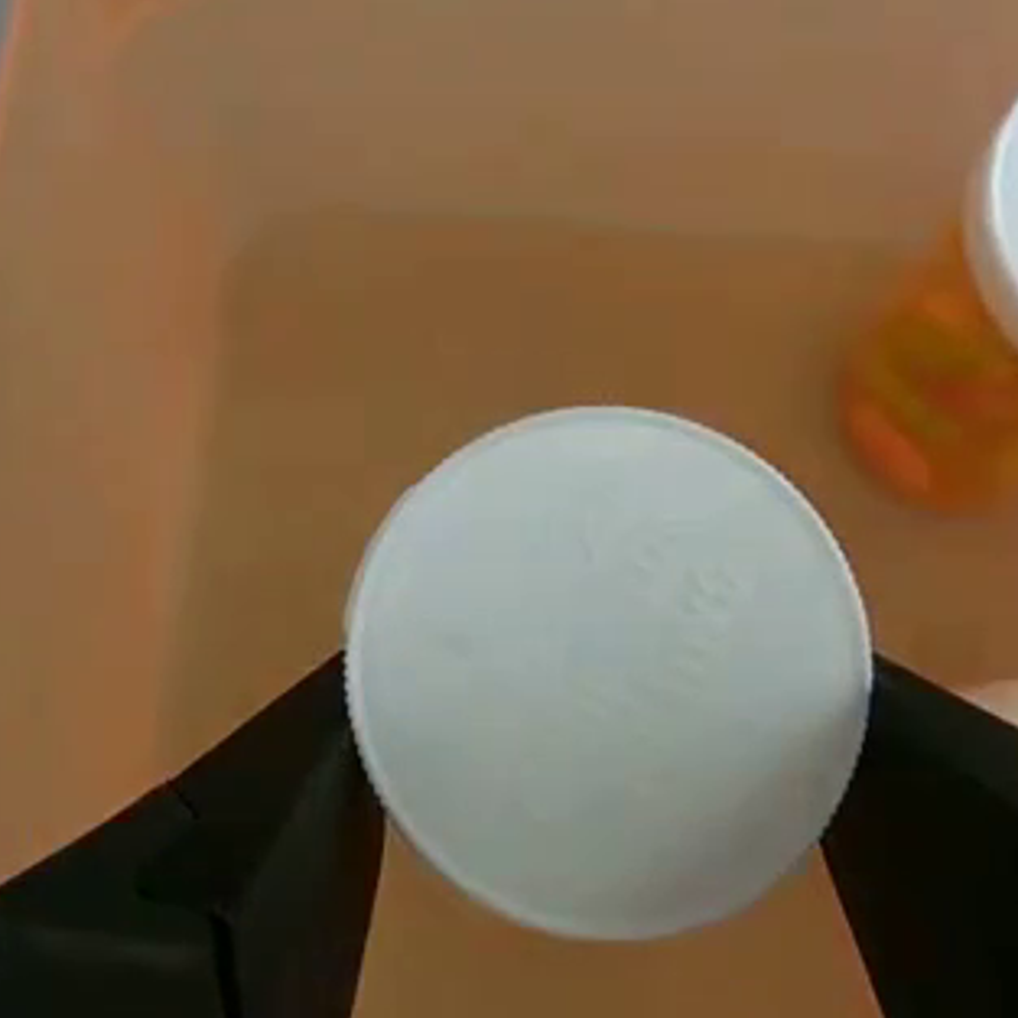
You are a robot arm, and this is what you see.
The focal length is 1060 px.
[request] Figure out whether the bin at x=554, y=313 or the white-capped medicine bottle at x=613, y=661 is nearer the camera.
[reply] The white-capped medicine bottle is the nearer one.
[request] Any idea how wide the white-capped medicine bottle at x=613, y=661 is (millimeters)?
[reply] Looks like 46 mm.
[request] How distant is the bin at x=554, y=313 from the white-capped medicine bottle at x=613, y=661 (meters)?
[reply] I get 0.099 m.
